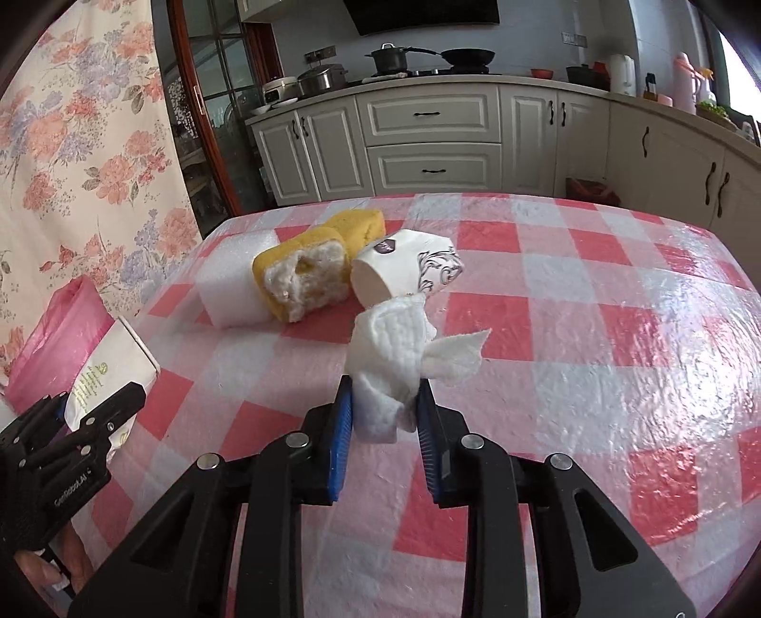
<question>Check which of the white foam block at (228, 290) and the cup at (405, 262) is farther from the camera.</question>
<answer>Of the white foam block at (228, 290) and the cup at (405, 262), the one with the larger depth is the white foam block.</answer>
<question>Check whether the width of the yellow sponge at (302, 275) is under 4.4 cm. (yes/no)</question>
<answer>No.</answer>
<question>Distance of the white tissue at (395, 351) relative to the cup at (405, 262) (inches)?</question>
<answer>Straight-line distance, the cup at (405, 262) to the white tissue at (395, 351): 2.6 in.</answer>
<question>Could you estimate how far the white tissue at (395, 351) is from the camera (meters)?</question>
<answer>From the lens, the white tissue at (395, 351) is about 0.112 m away.</answer>
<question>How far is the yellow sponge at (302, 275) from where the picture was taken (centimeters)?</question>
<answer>The camera sees the yellow sponge at (302, 275) at a depth of 18.9 cm.</answer>
